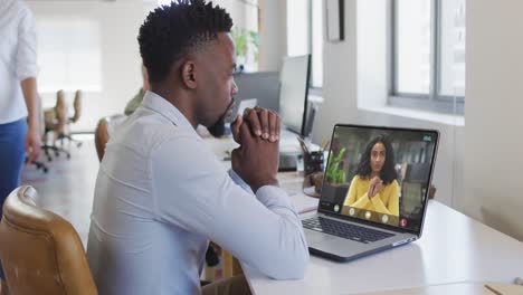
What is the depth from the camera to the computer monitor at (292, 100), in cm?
288.7
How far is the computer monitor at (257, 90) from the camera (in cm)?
356.8
